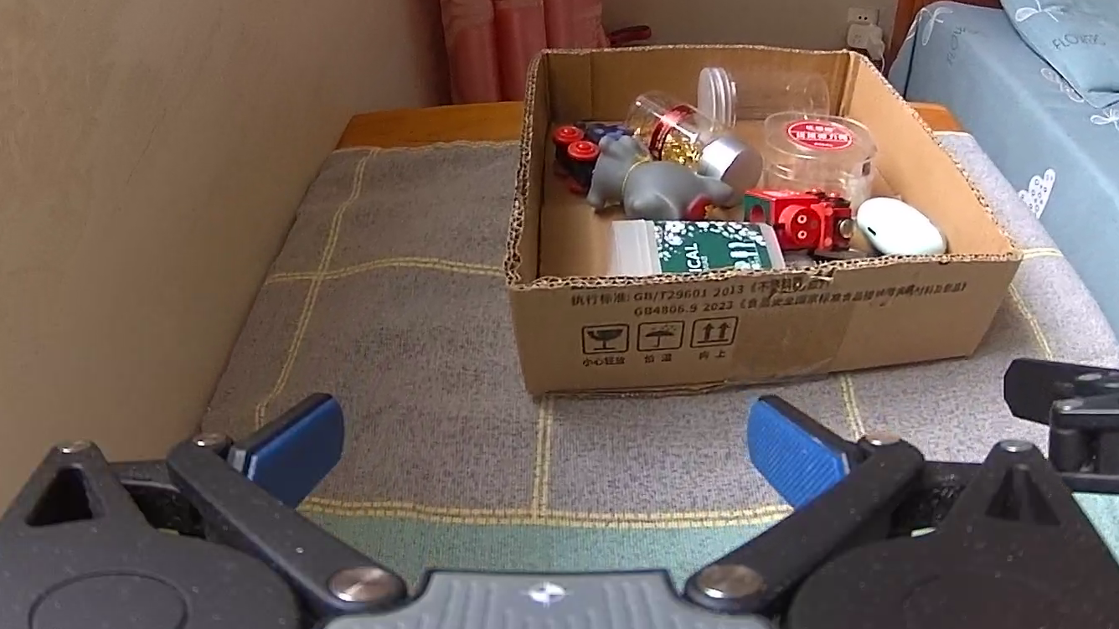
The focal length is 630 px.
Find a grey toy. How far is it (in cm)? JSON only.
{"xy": [652, 191], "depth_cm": 32.0}
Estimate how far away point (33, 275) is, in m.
0.186
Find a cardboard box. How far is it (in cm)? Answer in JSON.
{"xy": [592, 331], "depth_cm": 26.7}
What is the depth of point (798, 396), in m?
0.290
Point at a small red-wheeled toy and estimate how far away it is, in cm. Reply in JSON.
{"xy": [815, 221], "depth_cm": 30.4}
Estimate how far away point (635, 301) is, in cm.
25.4
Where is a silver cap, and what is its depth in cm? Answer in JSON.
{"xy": [727, 160], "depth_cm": 35.0}
